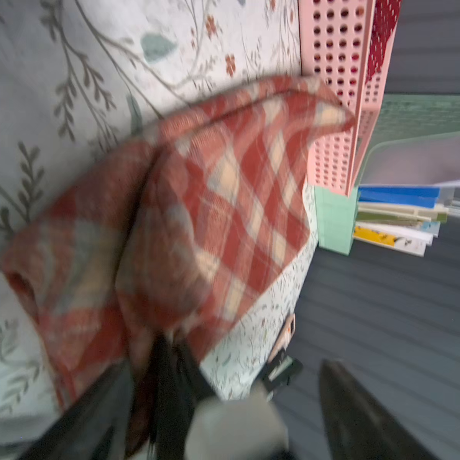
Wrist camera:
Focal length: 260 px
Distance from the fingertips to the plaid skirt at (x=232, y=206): 184 millimeters.
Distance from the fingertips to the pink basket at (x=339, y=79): 374 millimeters.
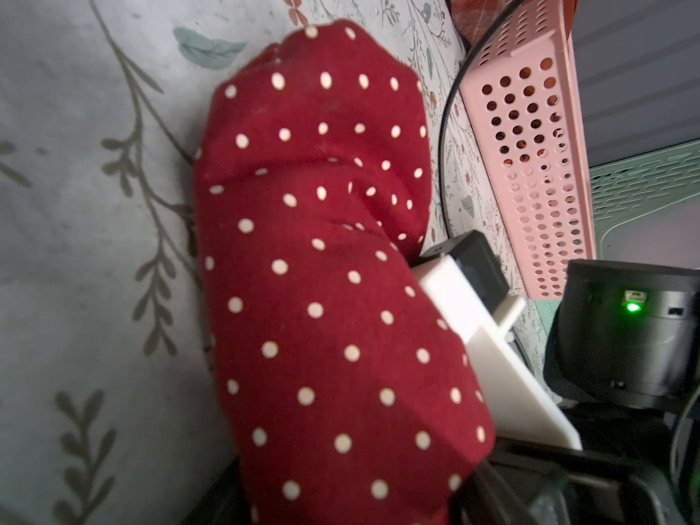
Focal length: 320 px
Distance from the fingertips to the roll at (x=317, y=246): 62 millimeters.
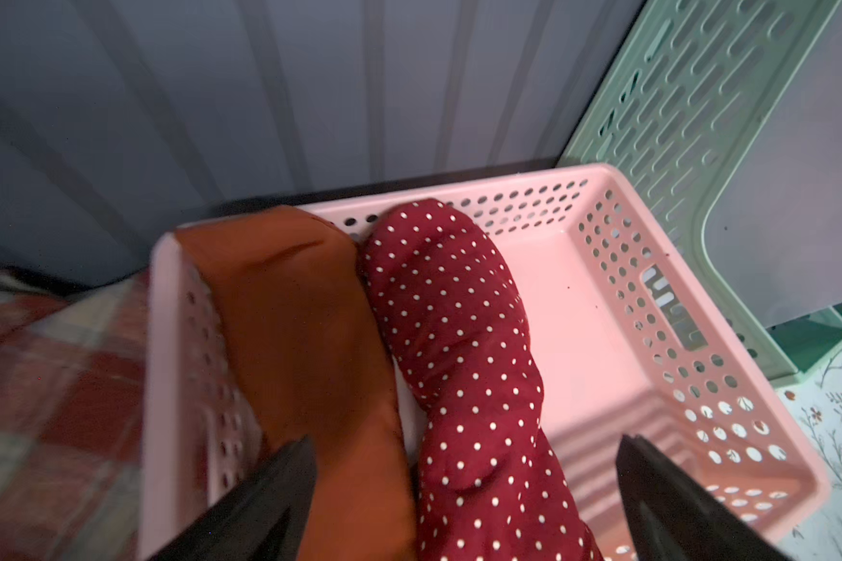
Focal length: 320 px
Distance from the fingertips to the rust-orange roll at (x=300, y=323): 143 millimeters.
